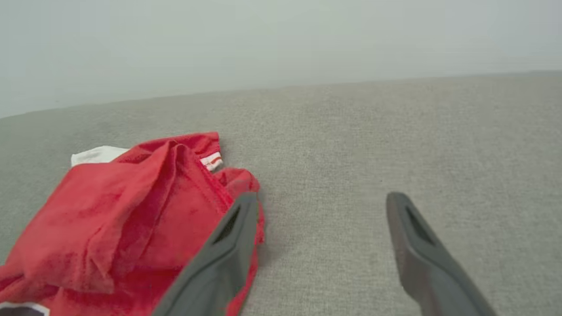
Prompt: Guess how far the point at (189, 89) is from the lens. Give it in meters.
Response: 0.703 m

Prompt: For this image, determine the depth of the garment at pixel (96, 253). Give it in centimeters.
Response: 15.8 cm

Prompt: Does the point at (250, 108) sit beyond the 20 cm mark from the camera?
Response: yes

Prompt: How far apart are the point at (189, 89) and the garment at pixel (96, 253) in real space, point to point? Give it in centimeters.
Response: 58.5 cm

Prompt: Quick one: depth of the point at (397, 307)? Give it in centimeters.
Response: 18.0 cm

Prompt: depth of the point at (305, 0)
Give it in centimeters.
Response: 54.2 cm

